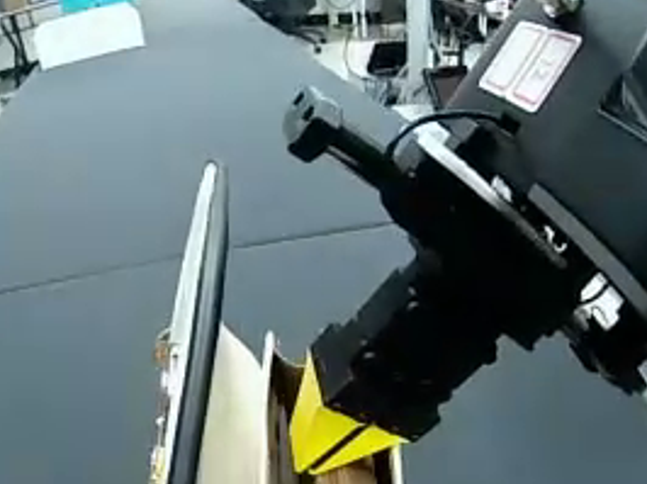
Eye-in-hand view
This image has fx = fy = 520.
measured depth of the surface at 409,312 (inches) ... 5.7
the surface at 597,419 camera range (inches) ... 13.4
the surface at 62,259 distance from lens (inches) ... 19.2
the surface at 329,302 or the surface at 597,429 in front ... surface at 597,429
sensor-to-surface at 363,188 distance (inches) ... 23.7
